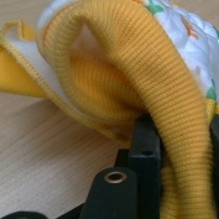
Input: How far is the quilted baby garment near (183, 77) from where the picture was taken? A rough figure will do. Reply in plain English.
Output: It's about 86 millimetres away.
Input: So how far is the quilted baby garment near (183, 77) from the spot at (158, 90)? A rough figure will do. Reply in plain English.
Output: Around 9 millimetres, point to point.
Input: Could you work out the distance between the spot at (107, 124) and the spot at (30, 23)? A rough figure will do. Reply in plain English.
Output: They're about 171 millimetres apart.
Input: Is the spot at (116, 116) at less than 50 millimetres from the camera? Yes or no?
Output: No
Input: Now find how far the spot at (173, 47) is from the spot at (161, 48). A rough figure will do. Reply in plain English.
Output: roughly 5 millimetres
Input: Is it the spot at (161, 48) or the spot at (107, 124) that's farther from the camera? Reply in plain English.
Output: The spot at (107, 124) lies farther out.
